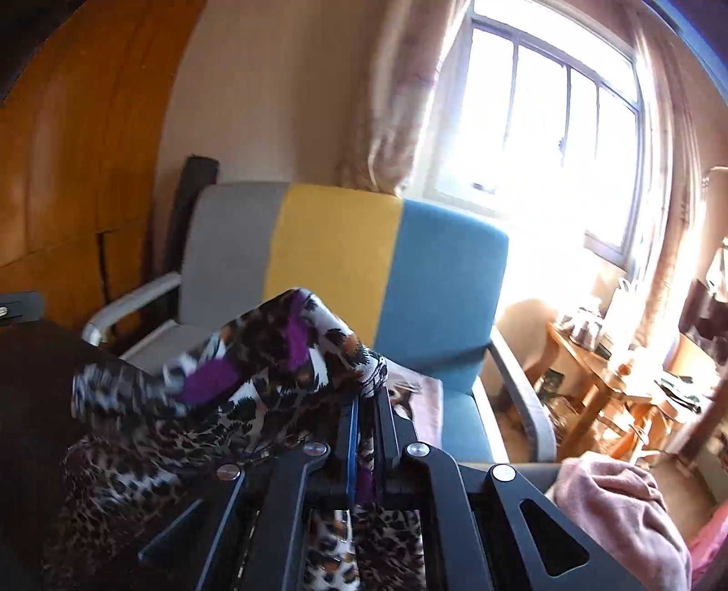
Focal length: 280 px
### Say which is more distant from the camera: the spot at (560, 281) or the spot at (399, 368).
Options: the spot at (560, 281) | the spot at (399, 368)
the spot at (560, 281)

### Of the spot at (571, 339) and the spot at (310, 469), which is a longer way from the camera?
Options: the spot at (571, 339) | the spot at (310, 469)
the spot at (571, 339)

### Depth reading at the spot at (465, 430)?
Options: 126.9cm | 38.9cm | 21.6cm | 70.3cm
70.3cm

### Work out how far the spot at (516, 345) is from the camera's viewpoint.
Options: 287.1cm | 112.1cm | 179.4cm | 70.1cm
112.1cm

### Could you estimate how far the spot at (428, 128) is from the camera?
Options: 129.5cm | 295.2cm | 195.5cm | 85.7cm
85.7cm

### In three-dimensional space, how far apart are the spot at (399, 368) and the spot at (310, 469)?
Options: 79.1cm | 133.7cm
79.1cm

